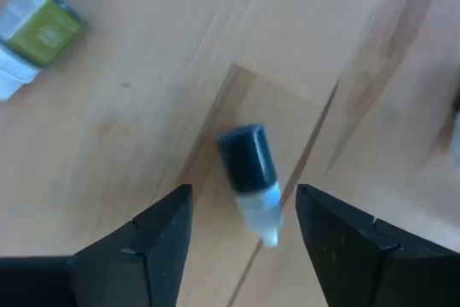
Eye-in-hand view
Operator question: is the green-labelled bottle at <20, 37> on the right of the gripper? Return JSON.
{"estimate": false}
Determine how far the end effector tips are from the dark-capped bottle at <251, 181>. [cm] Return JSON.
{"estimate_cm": 1.1}
